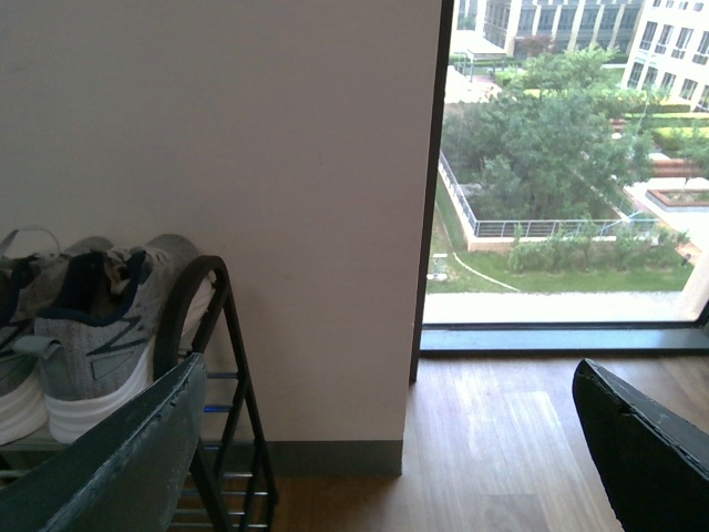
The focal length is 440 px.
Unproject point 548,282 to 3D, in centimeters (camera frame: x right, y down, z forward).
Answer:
(48.0, 2.6, 108.7)

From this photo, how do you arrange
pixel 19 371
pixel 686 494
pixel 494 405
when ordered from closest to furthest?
pixel 686 494, pixel 19 371, pixel 494 405

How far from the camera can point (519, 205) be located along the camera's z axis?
0.971 metres

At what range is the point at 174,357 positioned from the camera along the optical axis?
0.366 m

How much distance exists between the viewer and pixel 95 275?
38.6 cm

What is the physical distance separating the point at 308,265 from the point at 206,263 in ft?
0.500

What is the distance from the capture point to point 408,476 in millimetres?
894

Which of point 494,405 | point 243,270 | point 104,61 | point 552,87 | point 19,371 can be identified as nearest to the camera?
point 19,371

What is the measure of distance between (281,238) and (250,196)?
6.7 centimetres

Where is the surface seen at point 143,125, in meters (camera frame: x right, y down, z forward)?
(-0.239, -0.165, 0.495)

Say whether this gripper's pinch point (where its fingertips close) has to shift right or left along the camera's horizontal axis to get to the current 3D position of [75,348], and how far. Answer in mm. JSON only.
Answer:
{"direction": "left", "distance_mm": 224}

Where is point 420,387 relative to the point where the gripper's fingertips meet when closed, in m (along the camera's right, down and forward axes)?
(0.154, 0.264, 0.987)

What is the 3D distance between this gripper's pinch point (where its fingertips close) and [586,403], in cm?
4.3

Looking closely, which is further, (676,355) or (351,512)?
(676,355)

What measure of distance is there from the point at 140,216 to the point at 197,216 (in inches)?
2.74

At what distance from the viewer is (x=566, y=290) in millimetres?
1103

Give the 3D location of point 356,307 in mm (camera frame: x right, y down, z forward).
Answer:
(2, 52, 640)

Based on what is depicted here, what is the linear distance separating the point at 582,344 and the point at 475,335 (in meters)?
0.276

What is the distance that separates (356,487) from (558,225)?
28.33 inches

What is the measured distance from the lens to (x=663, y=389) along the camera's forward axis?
3.530 feet

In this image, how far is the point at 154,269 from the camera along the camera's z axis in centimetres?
40.1

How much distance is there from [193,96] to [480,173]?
2.034ft

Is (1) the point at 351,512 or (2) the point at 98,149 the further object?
(1) the point at 351,512

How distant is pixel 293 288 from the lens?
61.3 centimetres

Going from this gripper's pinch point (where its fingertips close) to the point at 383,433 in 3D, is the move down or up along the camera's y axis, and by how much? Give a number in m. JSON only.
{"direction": "down", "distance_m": 0.273}

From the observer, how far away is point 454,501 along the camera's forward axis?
0.851 meters

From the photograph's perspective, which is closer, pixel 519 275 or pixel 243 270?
pixel 243 270
